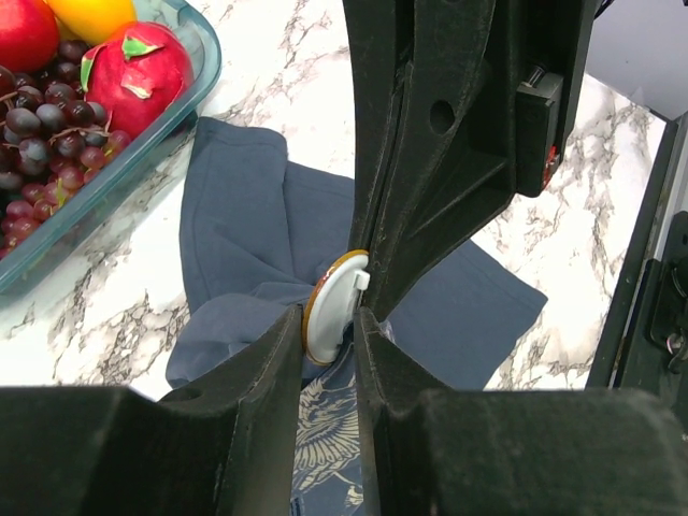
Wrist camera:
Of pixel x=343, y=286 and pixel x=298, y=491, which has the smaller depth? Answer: It's pixel x=343, y=286.
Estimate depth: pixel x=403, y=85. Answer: About 12.8 cm from the camera.
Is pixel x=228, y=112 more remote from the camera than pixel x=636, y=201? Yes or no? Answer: no
